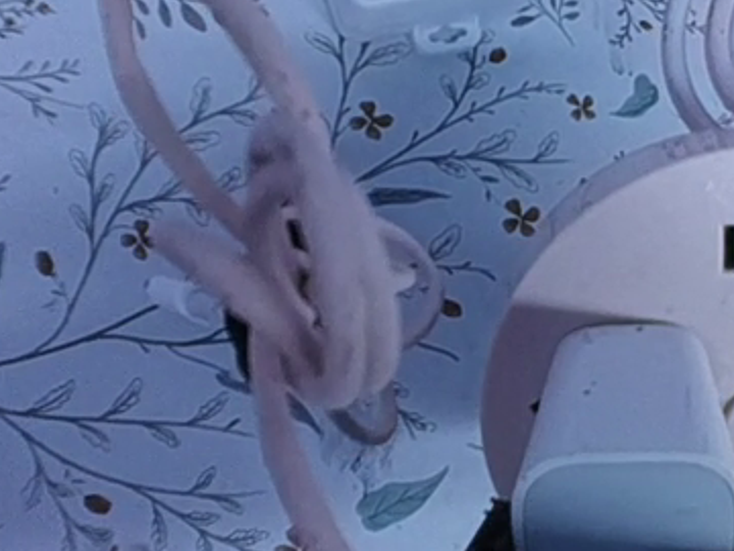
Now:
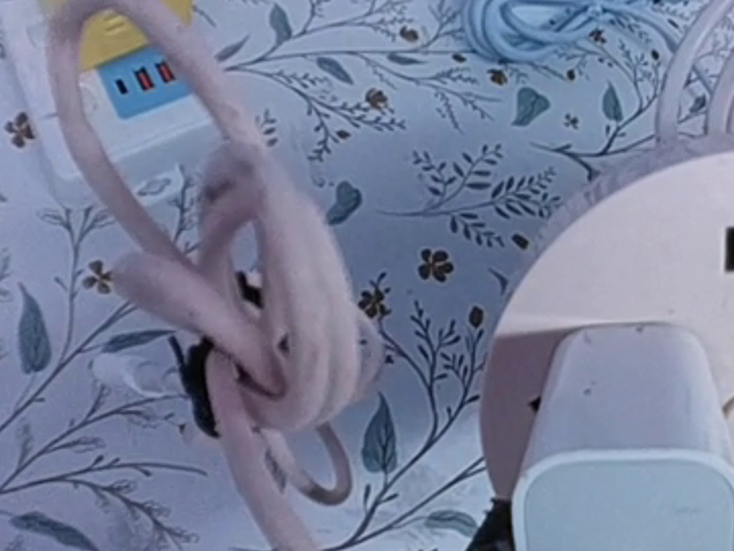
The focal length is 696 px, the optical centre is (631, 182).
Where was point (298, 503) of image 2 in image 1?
hidden
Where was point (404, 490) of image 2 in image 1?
hidden
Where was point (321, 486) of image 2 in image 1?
hidden
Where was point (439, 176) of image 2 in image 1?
hidden
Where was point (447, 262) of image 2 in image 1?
hidden
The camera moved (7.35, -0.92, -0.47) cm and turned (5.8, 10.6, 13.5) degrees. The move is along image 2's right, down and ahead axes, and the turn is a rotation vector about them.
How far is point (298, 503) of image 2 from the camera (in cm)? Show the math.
Same point in image 1: hidden, so can't triangulate
Depth ~ 21.2 cm
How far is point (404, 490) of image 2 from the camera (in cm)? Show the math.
Same point in image 1: hidden, so can't triangulate
Depth ~ 23.7 cm
